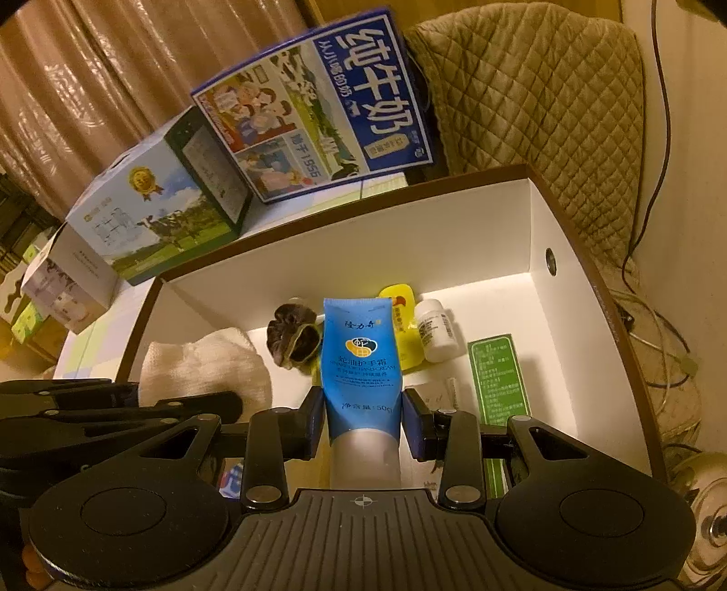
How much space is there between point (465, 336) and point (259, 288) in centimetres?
18.8

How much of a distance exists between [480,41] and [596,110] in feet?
0.727

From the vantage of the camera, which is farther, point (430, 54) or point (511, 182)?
point (430, 54)

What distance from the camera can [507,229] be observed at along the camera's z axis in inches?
9.64

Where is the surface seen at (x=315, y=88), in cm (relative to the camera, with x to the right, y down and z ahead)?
(-5.7, -27.5, 34.5)

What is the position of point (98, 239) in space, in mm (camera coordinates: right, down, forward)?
(-455, -132, 447)

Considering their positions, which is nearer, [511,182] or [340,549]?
[340,549]

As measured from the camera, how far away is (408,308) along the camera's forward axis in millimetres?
293

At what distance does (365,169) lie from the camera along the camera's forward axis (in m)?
0.444

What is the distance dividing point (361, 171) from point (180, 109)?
1.200 m

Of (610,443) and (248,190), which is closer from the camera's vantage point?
(610,443)

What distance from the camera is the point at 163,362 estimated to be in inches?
6.58

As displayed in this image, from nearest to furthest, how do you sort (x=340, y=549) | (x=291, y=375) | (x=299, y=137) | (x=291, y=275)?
1. (x=340, y=549)
2. (x=291, y=275)
3. (x=291, y=375)
4. (x=299, y=137)

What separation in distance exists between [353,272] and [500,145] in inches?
12.93

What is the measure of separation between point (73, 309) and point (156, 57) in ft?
3.578

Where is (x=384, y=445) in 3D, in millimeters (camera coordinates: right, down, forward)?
(8, 49, 122)

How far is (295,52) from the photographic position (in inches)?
11.94

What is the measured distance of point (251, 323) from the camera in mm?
355

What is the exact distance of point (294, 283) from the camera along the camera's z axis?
0.300 m

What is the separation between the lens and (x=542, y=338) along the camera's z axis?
0.821 ft

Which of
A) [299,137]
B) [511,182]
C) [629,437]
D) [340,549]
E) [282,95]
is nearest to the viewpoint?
[340,549]

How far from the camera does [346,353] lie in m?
0.155

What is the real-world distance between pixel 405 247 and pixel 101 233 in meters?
0.515
